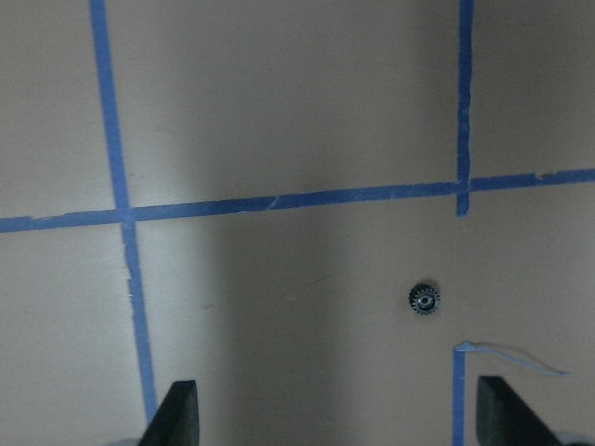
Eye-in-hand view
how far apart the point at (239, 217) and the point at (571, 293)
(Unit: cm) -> 26.6cm
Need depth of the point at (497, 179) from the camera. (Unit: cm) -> 33.7cm
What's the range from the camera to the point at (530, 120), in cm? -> 33.0cm
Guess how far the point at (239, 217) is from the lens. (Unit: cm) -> 33.0cm
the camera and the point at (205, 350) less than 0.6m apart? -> Yes
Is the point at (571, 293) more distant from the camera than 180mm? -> Yes
